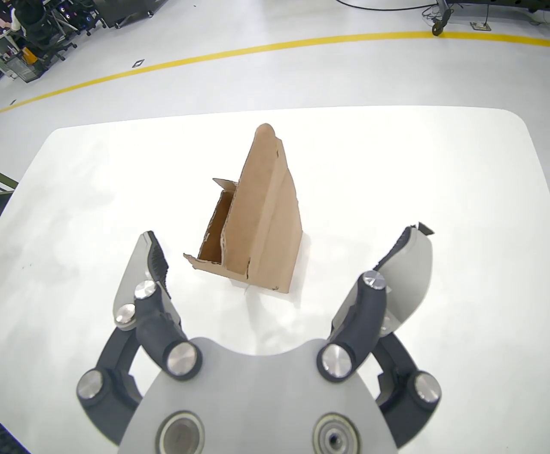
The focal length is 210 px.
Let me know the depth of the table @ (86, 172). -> Depth: 15.7 inches.
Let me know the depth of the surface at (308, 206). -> Depth: 10.6 inches.
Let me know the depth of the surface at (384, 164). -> Depth: 10.5 inches.
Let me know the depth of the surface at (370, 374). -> Depth: 7.4 inches.
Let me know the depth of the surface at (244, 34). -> Depth: 63.0 inches.
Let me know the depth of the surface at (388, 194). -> Depth: 9.8 inches.
